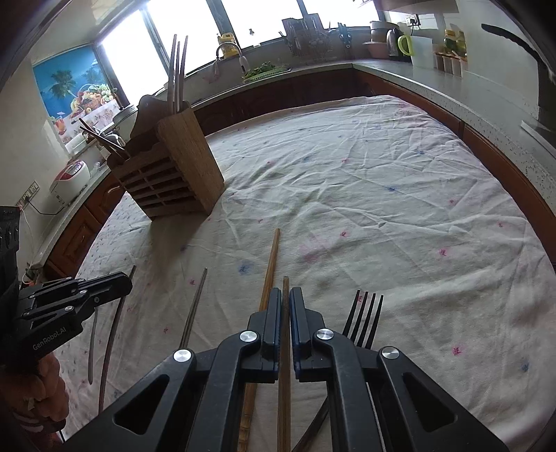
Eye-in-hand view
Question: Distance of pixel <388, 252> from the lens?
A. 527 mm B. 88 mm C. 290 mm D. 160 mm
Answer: D

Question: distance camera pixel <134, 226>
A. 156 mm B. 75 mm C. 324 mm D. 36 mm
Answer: C

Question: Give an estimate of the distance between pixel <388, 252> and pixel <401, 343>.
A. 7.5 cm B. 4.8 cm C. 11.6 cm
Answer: A

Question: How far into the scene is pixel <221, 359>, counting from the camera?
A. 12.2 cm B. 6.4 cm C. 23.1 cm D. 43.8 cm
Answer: B

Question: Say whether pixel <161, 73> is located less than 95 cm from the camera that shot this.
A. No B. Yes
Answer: A

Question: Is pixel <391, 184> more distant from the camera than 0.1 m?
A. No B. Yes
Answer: B

